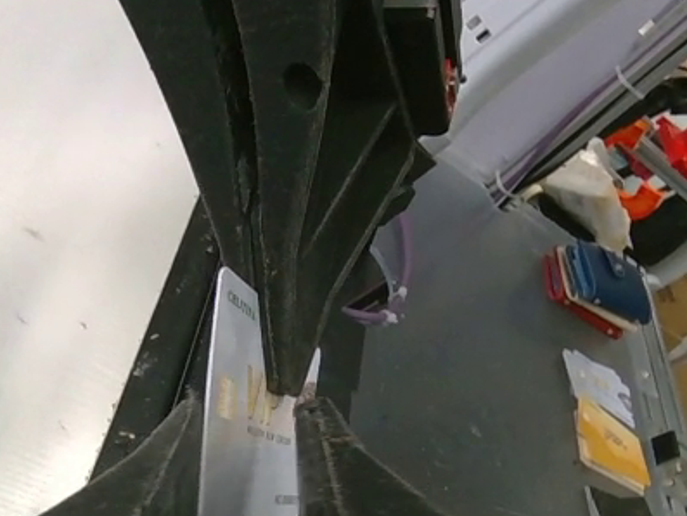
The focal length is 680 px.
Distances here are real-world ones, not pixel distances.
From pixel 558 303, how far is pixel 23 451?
1.981 ft

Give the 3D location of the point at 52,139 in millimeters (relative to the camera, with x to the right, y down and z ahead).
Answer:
(-198, -80, 456)

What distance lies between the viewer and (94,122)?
491mm

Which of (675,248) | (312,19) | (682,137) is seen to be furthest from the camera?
(675,248)

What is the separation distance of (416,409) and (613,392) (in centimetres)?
30.4

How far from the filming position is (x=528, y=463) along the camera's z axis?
0.576m

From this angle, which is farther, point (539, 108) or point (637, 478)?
point (539, 108)

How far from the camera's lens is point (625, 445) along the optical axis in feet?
2.210

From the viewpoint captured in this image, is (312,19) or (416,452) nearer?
(312,19)

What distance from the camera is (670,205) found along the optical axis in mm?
2885

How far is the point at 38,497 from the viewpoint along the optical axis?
12.41 inches

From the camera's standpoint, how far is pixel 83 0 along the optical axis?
0.565 m

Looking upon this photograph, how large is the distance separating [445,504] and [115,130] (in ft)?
1.201

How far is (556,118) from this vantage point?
779 mm

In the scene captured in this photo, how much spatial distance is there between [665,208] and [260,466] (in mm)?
3043

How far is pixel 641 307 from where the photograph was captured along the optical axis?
776 millimetres

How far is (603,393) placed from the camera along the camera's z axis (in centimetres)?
71.0

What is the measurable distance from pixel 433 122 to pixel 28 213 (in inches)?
12.20

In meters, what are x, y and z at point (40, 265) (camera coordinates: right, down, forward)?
(-0.181, 0.004, 0.393)

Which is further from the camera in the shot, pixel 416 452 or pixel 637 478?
pixel 637 478

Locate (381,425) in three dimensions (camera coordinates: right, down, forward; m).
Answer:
(0.028, 0.123, 0.492)

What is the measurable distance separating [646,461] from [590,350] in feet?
0.426

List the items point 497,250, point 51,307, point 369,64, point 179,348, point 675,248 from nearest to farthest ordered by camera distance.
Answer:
point 369,64, point 51,307, point 179,348, point 497,250, point 675,248
